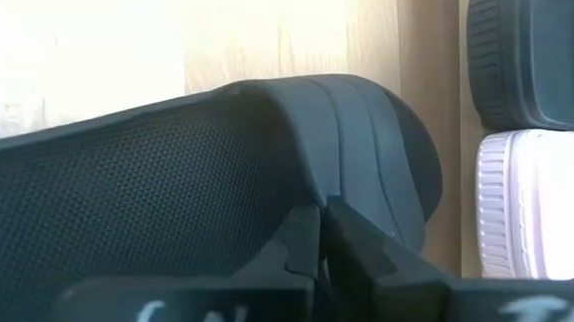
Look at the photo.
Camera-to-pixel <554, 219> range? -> Approx. 13.6 cm.
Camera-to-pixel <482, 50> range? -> Approx. 14.6 cm.
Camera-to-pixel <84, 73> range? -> Approx. 11.4 cm.
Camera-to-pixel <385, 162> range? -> Approx. 13.4 cm.
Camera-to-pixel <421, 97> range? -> Approx. 21.7 cm.
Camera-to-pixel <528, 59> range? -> Approx. 13.8 cm.
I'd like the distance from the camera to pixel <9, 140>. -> Approx. 9.1 cm.
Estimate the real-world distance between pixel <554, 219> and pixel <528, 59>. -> Approx. 7.0 cm.
